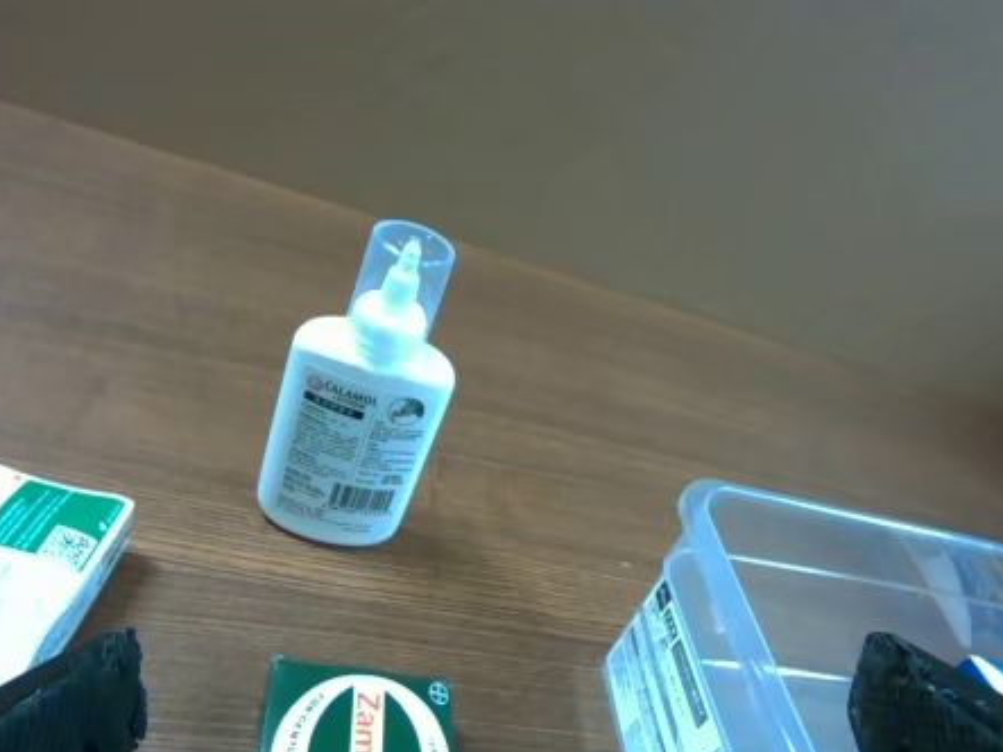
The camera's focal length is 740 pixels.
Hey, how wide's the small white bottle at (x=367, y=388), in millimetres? 60 mm.
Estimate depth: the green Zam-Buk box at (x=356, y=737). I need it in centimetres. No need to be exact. 22 cm.
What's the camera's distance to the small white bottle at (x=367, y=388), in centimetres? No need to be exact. 26 cm.
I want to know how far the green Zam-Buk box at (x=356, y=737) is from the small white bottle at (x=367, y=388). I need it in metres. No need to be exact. 0.12 m.
